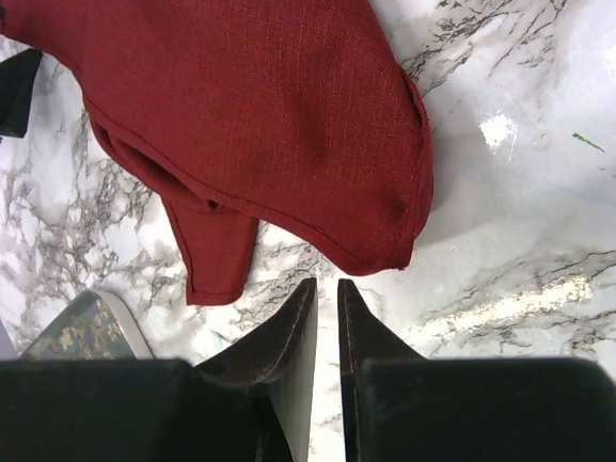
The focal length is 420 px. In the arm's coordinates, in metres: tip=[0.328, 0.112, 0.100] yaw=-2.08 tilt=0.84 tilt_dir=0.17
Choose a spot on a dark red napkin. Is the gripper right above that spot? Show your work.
Dark red napkin: at (254, 98)
Spot straight below the gripper: (397, 253)
Gap right in the picture ≈ -0.079 m
Gap up in the picture ≈ 0.070 m
Picture right, in the arm's axes = (cos(yaw), sin(yaw)) = (cos(-2.08), sin(-2.08)) = (-0.487, -0.873)
Picture up, in the arm's axes = (-sin(yaw), cos(yaw)) = (0.873, -0.487)
Move = gap right * picture right + gap up * picture up = -0.079 * (-0.487, -0.873) + 0.070 * (0.873, -0.487) = (0.100, 0.035) m
Target = tip + move = (0.328, 0.112) + (0.100, 0.035) = (0.428, 0.147) m
Distance to move = sqrt(0.100^2 + 0.035^2) = 0.106 m
Lined up (within 0.02 m)? 0.106 >= 0.02, so no
